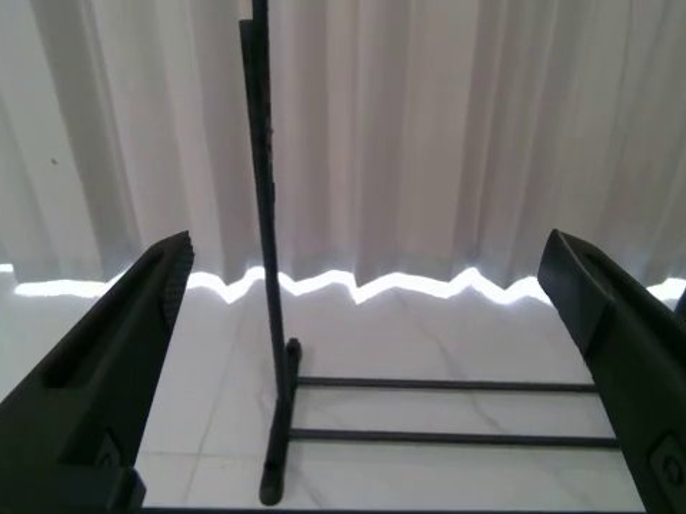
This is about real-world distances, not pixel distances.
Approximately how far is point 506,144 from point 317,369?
2.475 feet

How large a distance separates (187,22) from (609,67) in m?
0.996

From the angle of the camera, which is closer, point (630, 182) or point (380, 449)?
point (380, 449)

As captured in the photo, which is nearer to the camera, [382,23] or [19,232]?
[382,23]

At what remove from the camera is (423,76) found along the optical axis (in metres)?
1.133

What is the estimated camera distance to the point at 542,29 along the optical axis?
109.7 centimetres

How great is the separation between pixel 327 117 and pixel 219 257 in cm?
50.4

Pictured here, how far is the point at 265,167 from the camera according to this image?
2.280 ft

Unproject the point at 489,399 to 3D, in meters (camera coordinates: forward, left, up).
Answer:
(1.014, -0.317, -0.308)

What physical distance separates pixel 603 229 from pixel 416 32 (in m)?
0.743

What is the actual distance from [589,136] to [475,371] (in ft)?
2.202

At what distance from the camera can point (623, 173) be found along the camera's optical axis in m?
1.267

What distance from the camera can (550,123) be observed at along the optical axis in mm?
1187

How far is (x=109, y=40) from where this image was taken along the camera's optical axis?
109.0 centimetres

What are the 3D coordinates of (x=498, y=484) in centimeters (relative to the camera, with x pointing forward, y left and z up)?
(85.0, -28.2, -41.5)

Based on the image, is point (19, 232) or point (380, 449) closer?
point (380, 449)

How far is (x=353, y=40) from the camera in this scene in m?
1.104

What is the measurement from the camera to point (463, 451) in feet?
2.966

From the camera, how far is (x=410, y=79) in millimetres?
1141

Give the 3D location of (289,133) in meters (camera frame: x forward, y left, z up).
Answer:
(1.186, 0.137, 0.316)

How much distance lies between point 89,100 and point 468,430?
1209mm
